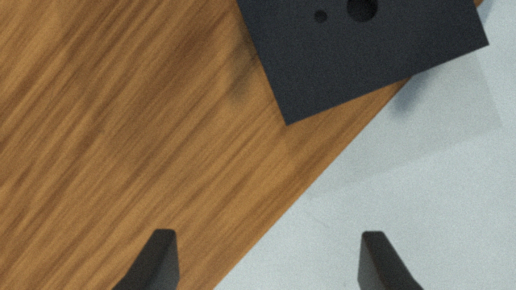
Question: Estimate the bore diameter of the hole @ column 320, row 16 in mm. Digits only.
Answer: 6

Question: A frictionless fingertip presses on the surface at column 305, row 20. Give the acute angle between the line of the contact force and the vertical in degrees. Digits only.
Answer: 0

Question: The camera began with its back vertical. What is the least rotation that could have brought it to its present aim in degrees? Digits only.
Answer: 83

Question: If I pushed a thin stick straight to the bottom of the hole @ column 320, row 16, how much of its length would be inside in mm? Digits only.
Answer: 4

